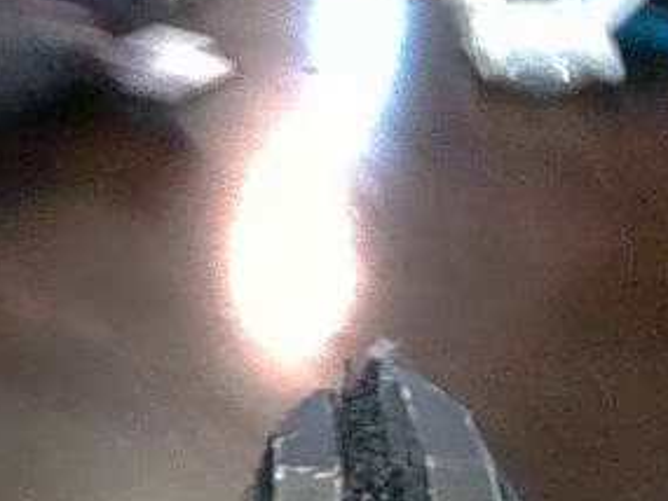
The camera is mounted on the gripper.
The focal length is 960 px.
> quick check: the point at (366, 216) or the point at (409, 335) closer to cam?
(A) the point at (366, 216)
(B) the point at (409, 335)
B
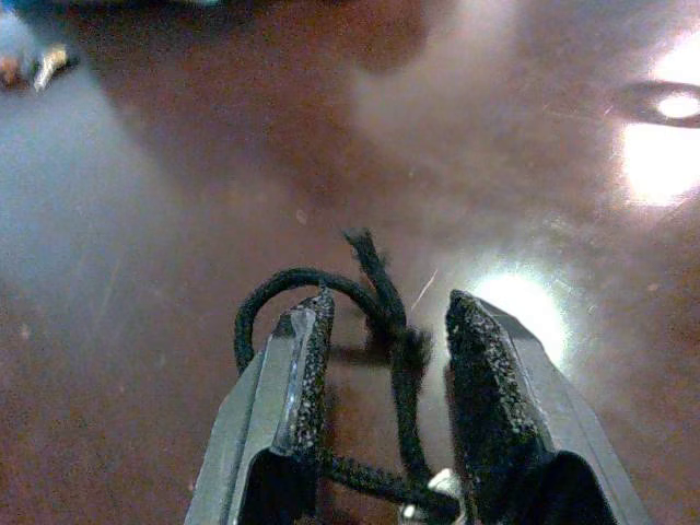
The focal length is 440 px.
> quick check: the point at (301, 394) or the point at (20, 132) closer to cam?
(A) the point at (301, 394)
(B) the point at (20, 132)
A
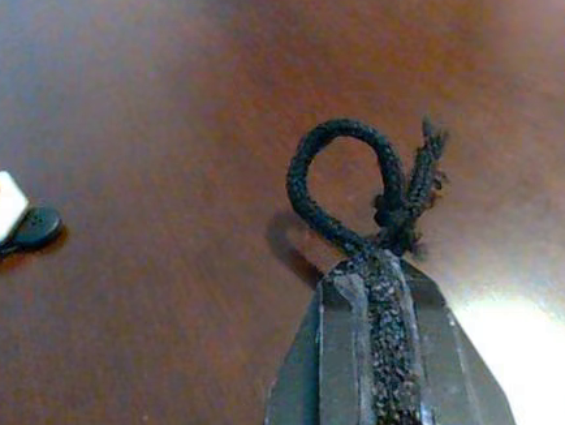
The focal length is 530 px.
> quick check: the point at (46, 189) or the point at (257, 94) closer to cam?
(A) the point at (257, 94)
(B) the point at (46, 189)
B
